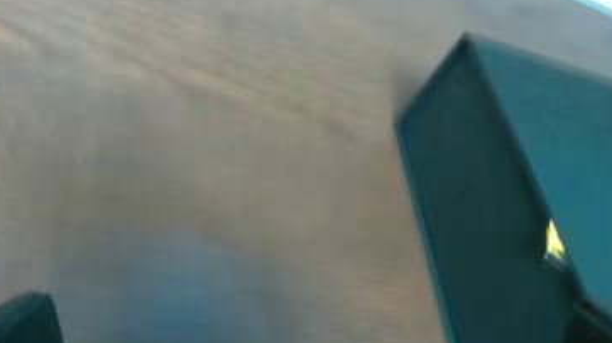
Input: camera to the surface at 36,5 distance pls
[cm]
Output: 29.2 centimetres.
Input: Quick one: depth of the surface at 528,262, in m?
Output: 0.234 metres.
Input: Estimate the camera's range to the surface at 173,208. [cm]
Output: 25.6 centimetres.
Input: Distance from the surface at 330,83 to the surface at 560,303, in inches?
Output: 7.7 inches.
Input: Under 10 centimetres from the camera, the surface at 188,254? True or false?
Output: False.
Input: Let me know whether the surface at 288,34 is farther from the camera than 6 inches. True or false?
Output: True.
